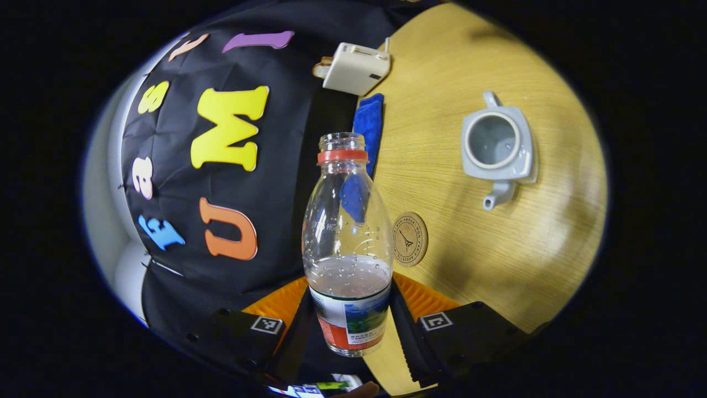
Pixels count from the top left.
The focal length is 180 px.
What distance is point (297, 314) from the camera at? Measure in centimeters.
I'd estimate 7.6 cm.
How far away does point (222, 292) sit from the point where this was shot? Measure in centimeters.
It's 57.7 cm away.
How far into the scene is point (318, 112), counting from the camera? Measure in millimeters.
The depth is 513 mm.
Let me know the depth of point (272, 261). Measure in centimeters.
Its depth is about 63.7 cm.
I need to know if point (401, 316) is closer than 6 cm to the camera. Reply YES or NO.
NO
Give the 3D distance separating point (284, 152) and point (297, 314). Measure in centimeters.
Straight line: 55.6 cm.
